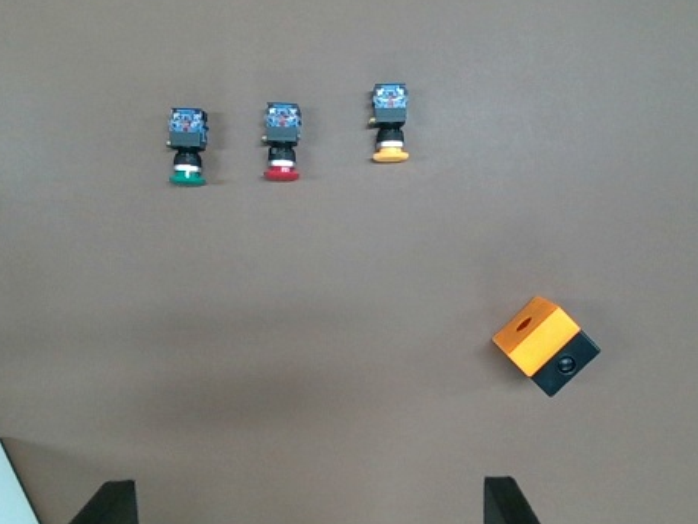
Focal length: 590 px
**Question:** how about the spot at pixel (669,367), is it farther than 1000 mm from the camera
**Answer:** no

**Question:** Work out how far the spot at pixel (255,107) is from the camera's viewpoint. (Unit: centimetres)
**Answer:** 65 cm

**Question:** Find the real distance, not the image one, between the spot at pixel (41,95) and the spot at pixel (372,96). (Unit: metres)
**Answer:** 0.36 m

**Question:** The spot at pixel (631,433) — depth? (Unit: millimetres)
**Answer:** 684 mm

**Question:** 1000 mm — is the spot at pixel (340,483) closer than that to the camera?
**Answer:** yes

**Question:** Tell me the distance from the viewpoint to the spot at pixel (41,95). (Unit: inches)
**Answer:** 26 in

